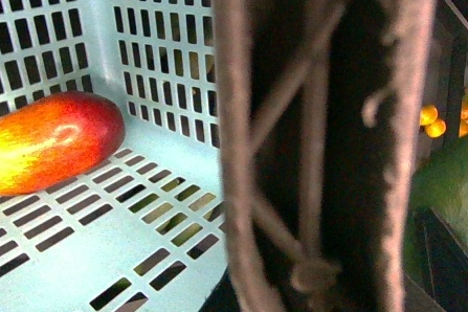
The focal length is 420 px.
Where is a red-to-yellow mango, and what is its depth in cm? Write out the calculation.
Position in the image: (37, 142)
Endpoints: (23, 107), (55, 183)
Size in the image = √((55 − 23)² + (183 − 107)²) = 82 px
Actual size ≈ 5.7 cm
Depth = focal length × actual size ÷ size in the image = 420 × 5.7 ÷ 82 = 29.2 cm
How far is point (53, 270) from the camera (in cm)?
24.0
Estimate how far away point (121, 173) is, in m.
0.32
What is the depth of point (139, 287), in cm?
23.1
